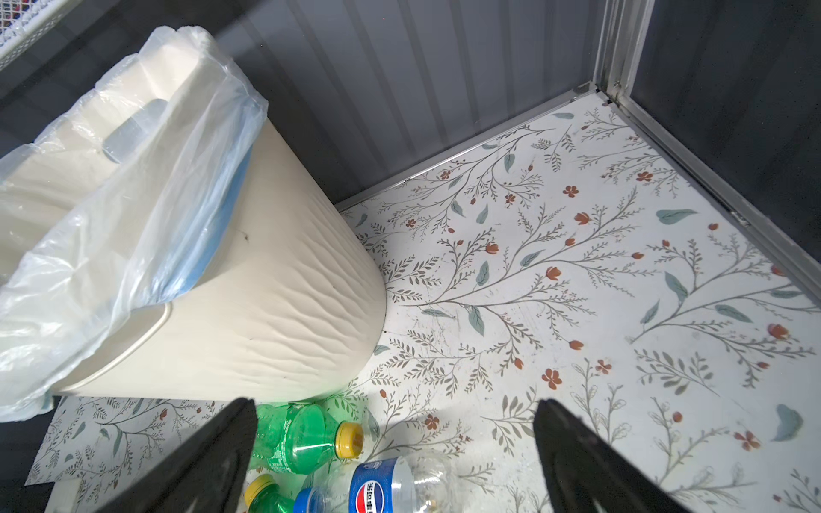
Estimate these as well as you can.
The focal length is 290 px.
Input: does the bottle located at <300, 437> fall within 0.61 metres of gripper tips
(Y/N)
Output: Y
